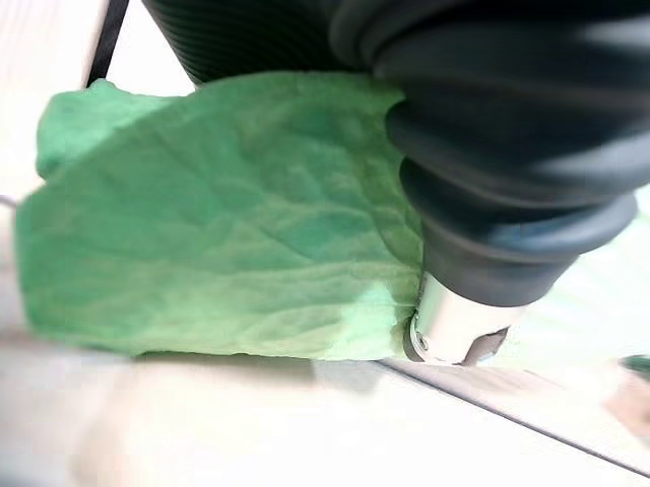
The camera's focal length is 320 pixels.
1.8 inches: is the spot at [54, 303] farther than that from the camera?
Yes

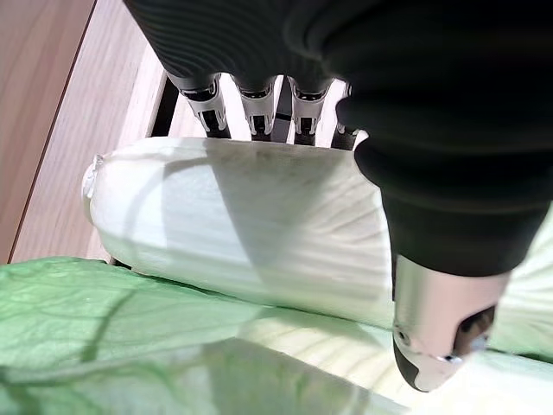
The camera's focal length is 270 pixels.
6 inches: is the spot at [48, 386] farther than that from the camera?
No

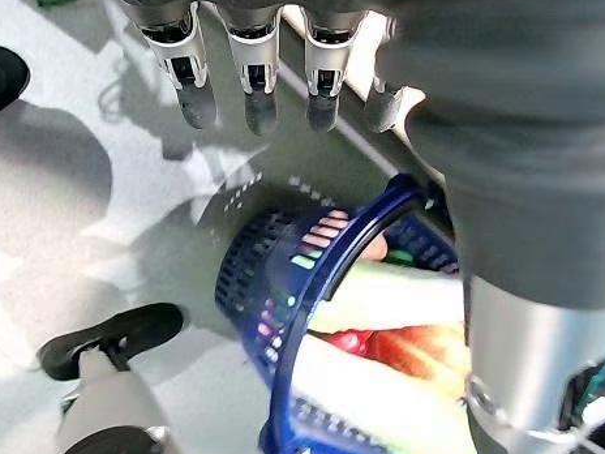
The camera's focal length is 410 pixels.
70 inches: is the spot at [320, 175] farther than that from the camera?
No

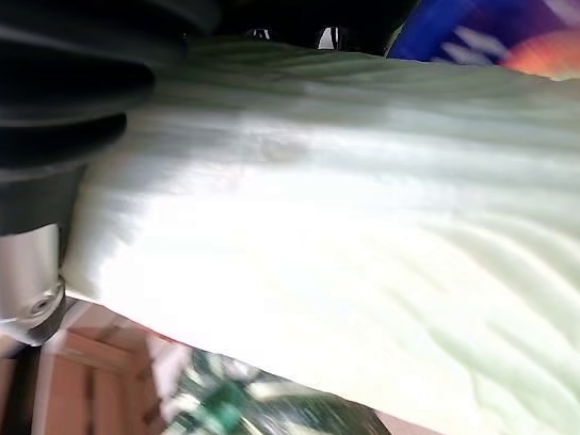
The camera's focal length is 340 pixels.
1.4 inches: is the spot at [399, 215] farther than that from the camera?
Yes

